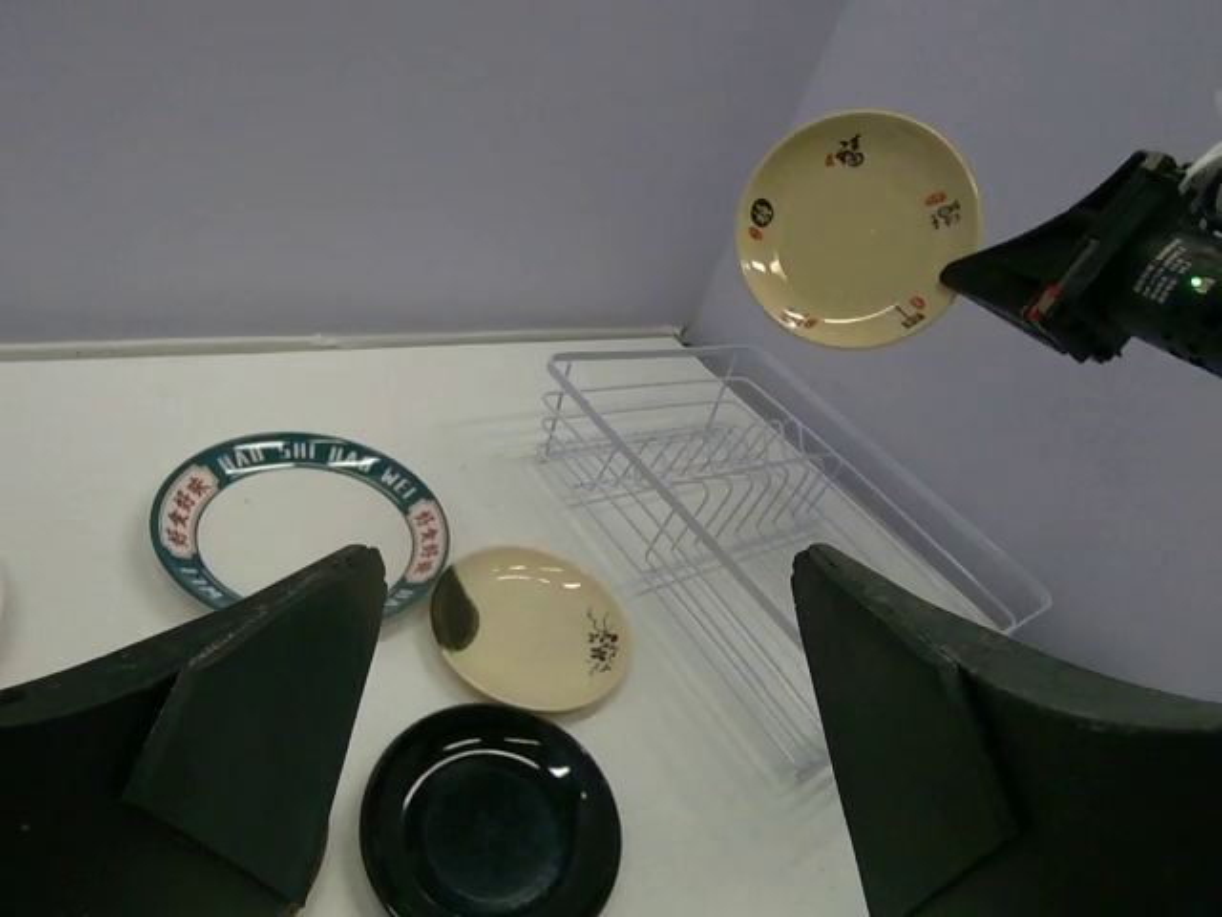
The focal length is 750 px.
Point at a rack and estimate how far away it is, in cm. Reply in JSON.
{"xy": [707, 463], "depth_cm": 83.5}
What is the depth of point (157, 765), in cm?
7.7
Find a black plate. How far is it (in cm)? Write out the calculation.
Pixel: (489, 816)
Opposite edges: (361, 810), (615, 810)
Size in the image = 615 − 361 = 254 px
True size ≈ 14.7 cm
Distance = focal length × true size ÷ size in the image = 750 × 14.7 ÷ 254 = 43.4 cm
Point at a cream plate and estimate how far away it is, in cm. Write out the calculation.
Pixel: (527, 629)
Opposite edges: (434, 593), (627, 666)
Size in the image = √((627 − 434)² + (666 − 593)²) = 206 px
True size ≈ 15.0 cm
Distance = focal length × true size ÷ size in the image = 750 × 15.0 ÷ 206 = 54.6 cm
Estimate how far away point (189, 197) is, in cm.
60.3
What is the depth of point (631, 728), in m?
0.521
